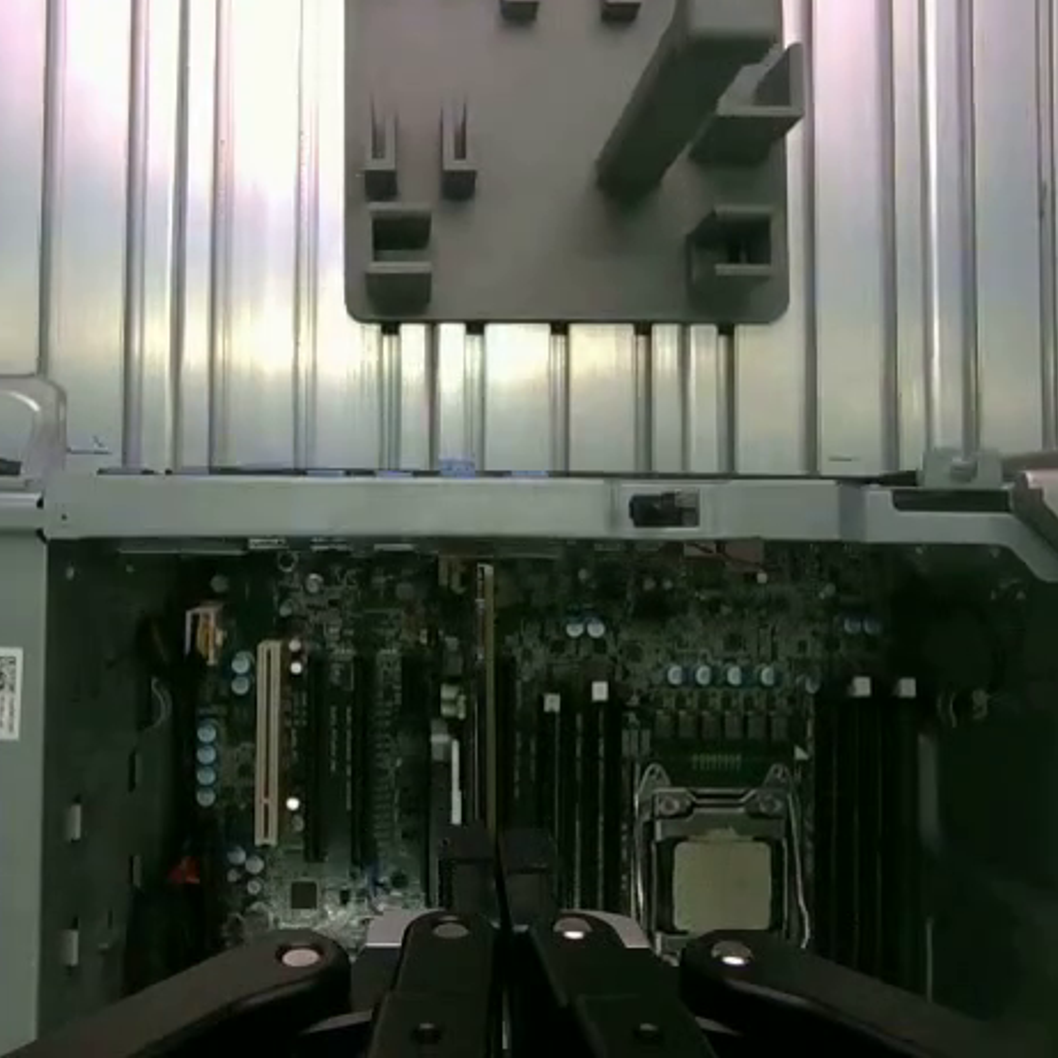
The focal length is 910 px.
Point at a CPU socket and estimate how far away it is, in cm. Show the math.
Position in the image: (719, 875)
Edges: (647, 868), (797, 851)
Size in the image = √((797 - 647)² + (868 - 851)²) = 151 px
Real size ≈ 6.8 cm
Depth = focal length × real size / size in the image = 910 × 6.8 / 151 = 41.0 cm
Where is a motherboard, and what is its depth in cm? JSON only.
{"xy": [370, 643], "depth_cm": 40.0}
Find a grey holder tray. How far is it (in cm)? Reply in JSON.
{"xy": [568, 164], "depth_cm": 42.3}
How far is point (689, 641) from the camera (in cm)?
40.5
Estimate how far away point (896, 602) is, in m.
0.408
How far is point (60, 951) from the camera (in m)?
0.268
